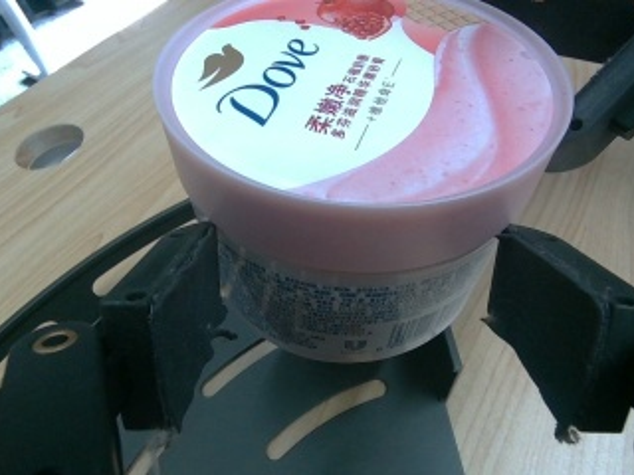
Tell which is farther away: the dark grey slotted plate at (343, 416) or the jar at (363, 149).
the dark grey slotted plate
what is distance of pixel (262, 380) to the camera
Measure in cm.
19.2 centimetres
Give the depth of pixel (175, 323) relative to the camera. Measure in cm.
7.5 centimetres
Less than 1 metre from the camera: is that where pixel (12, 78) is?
no
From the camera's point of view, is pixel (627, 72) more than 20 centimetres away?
no
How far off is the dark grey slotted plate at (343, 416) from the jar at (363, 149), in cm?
13.8 centimetres
